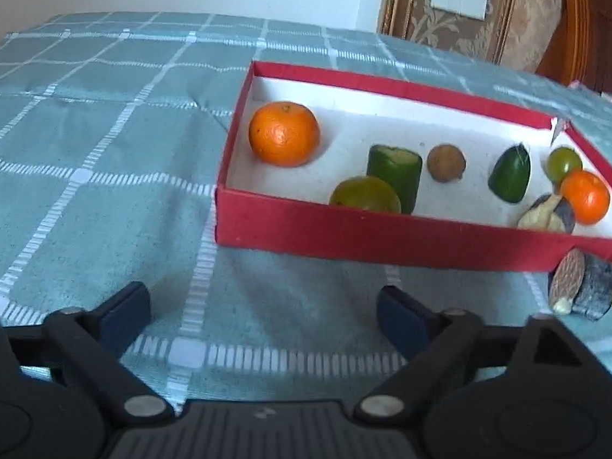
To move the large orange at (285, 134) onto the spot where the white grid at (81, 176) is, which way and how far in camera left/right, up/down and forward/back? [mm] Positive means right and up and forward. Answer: -122, -24, -8
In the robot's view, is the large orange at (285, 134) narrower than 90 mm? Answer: Yes
